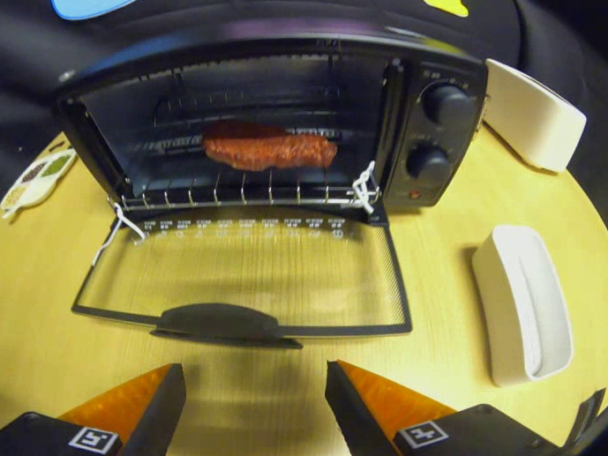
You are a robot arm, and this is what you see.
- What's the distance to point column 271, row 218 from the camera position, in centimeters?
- Around 28.7 centimeters.
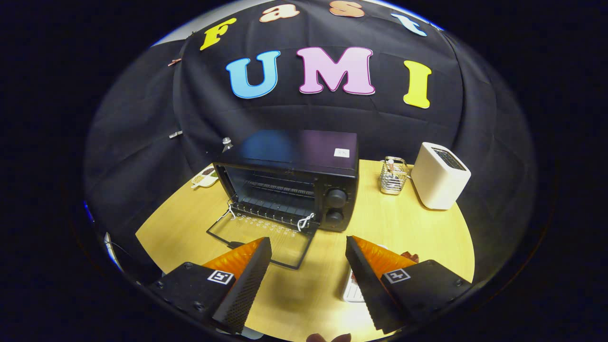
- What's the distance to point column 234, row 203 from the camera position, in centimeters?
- Around 42.5 centimeters.
